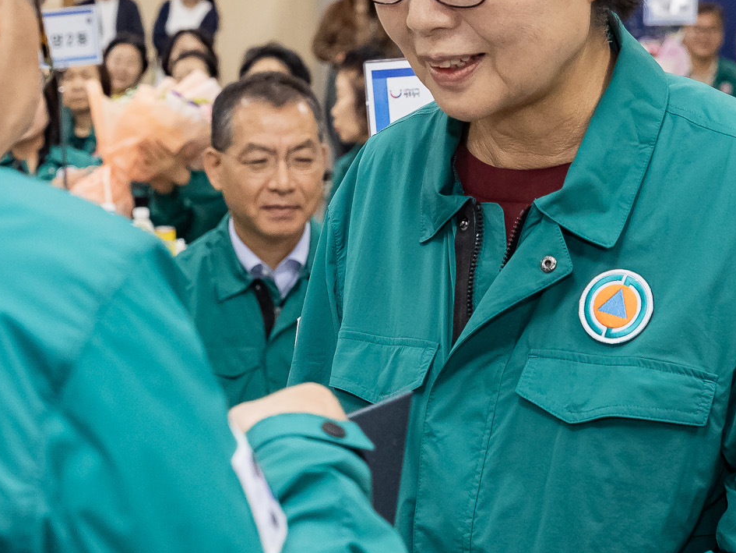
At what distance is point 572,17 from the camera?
57.2 inches

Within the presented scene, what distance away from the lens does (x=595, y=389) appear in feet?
4.54

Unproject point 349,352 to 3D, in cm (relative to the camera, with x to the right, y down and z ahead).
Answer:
(-2, 8, 156)

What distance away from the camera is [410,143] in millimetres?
1624

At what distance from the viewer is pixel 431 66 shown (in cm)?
146

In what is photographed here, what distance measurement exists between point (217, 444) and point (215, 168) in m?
2.45

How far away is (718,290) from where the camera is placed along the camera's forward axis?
4.55 feet

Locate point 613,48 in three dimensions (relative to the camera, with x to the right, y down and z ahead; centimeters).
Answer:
(25, -23, 155)

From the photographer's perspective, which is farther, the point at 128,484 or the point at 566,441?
the point at 566,441

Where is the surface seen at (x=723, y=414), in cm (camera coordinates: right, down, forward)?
(31, 12, 139)

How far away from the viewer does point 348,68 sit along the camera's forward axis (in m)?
5.18

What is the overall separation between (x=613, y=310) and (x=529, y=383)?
100mm

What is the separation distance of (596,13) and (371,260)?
338mm

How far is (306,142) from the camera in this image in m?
3.10

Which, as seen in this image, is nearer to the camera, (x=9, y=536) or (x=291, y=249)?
(x=9, y=536)

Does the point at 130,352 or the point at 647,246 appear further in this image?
the point at 647,246

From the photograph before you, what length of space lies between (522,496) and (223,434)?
2.25 ft

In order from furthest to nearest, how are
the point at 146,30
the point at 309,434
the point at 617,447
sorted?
the point at 146,30 > the point at 617,447 > the point at 309,434

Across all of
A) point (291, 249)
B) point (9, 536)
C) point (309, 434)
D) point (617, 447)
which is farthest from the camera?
point (291, 249)

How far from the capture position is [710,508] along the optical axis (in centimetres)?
146

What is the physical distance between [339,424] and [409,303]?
1.90 ft

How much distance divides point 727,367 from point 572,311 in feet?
0.46

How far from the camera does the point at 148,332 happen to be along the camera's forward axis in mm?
745
